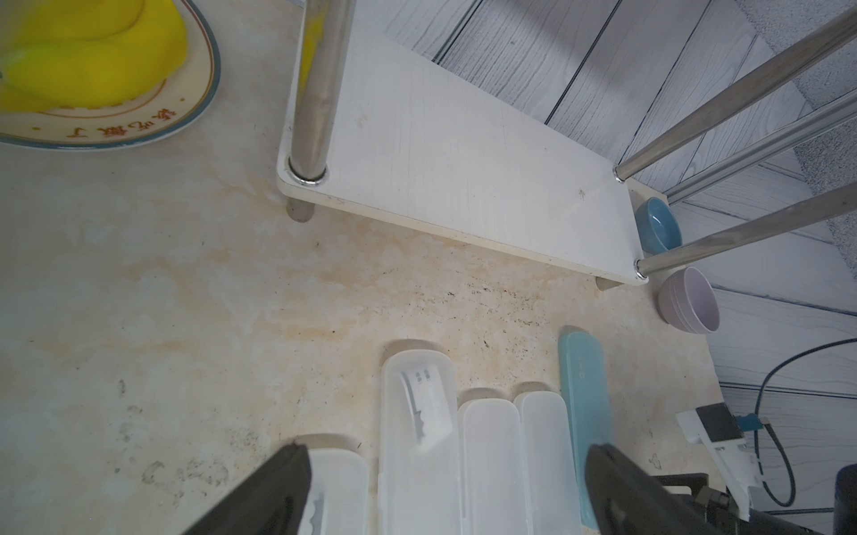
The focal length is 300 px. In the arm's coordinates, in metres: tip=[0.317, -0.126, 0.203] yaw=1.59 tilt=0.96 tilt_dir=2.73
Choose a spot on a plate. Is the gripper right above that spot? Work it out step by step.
Plate: at (195, 105)
Going straight down, the gripper lands at: (324, 426)
Gap right in the image ≈ -0.137 m
Gap up in the image ≈ 0.233 m
Image right, in the arm's axes = (cos(yaw), sin(yaw)) = (cos(1.59), sin(1.59)) = (-0.019, 1.000)
Image up, in the arm's axes = (-sin(yaw), cos(yaw)) = (-1.000, -0.019)
Move = gap right × image right + gap up × image up = -0.137 × (-0.019, 1.000) + 0.233 × (-1.000, -0.019) = (-0.230, -0.141) m
Target = tip + move = (0.317, -0.126) + (-0.230, -0.141) = (0.087, -0.267) m
Length of the move = √((-0.230)² + (-0.141)²) = 0.270 m
Lined up (within 0.02 m)? 0.270 ≥ 0.02, so no
